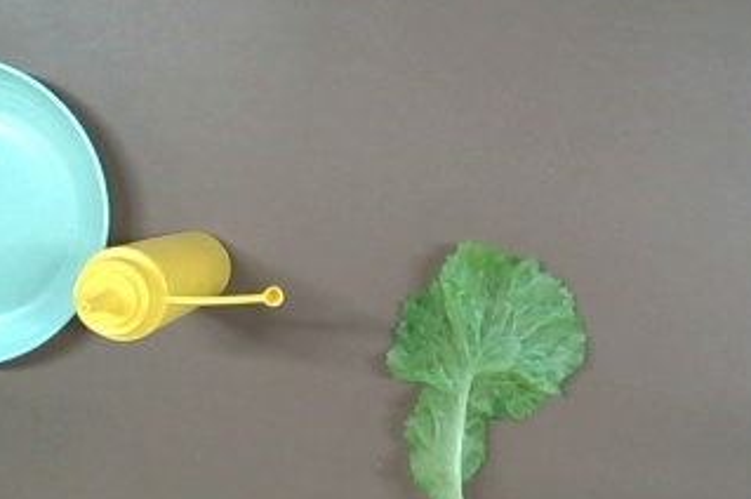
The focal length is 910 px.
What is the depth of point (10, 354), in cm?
58.0
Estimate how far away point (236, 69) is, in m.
0.586
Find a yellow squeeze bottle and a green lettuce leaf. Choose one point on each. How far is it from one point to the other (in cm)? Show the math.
Yellow squeeze bottle: at (142, 285), depth ≈ 44.7 cm
Green lettuce leaf: at (493, 333), depth ≈ 57.8 cm
Offset in the image plane ≈ 18.7 cm
Depth offset = 57.8 - 44.7 = 13.1 cm
Total distance = √(offset in the image plane² + depth offset²) = √(18.7² + 13.1²) = 22.8 cm
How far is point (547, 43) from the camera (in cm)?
57.9
